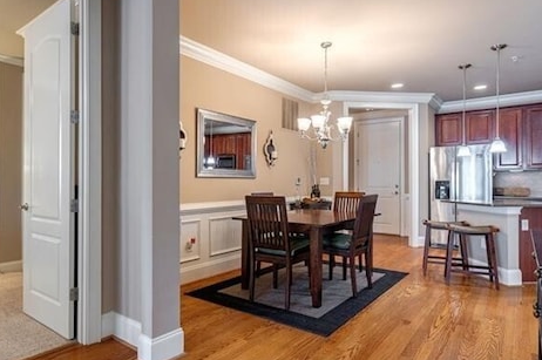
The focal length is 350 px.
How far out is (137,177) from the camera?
86.4 inches

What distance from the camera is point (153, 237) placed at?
6.75ft

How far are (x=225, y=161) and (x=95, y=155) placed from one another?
2.11 meters

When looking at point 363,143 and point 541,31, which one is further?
point 363,143

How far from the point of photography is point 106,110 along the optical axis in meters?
2.38

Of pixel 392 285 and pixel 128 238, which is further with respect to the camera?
pixel 392 285

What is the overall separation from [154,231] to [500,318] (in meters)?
2.75

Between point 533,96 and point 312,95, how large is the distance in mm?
3477

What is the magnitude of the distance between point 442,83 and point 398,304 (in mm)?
3614

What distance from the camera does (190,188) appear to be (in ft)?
12.7

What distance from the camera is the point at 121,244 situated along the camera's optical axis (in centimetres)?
240

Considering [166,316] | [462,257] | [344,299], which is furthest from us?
[462,257]

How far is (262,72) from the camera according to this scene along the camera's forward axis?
15.6 ft

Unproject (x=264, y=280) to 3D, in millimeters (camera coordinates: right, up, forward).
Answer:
(-75, -1097, 3830)

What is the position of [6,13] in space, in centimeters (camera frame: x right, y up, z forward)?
(-229, 144, 298)

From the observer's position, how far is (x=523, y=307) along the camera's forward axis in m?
3.10

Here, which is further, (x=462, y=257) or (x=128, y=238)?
(x=462, y=257)

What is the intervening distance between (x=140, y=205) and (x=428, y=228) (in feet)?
10.5

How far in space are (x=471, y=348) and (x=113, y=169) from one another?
2681 millimetres

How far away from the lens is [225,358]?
2.18 meters

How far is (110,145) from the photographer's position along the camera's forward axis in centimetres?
241

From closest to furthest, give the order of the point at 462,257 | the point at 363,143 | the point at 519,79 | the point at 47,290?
the point at 47,290 → the point at 462,257 → the point at 519,79 → the point at 363,143

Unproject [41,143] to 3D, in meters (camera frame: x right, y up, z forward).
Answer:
(-1.71, 0.27, 2.58)
